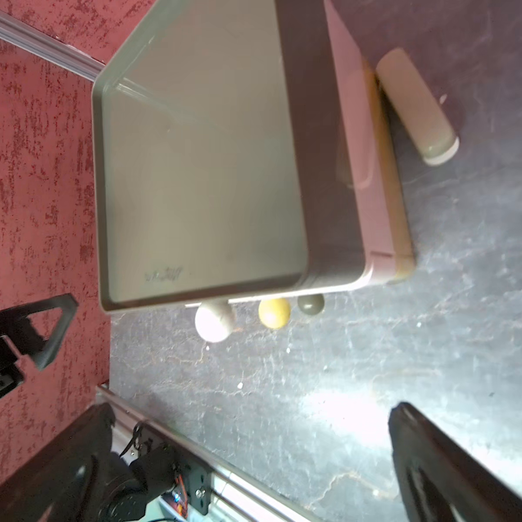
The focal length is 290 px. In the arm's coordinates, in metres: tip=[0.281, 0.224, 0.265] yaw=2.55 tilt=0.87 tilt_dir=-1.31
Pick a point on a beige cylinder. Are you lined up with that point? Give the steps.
Beige cylinder: at (417, 105)
Spot straight below the gripper: (419, 326)
Offset right in the image: about 0.013 m
Offset up in the image: about 0.183 m
Image right, in the arm's axes = (cos(yaw), sin(yaw)) = (cos(2.55), sin(2.55)) = (-0.830, 0.558)
Image up, in the arm's axes = (-sin(yaw), cos(yaw)) = (-0.558, -0.830)
Move = offset right * image right + offset up * image up = 0.013 * (-0.830, 0.558) + 0.183 * (-0.558, -0.830) = (-0.113, -0.145) m
New position = tip + move = (0.281, 0.224) + (-0.113, -0.145) = (0.168, 0.079) m
Distance to move = sqrt((-0.113)^2 + (-0.145)^2) = 0.184 m
Lined up (within 0.02 m)? 0.184 >= 0.02, so no
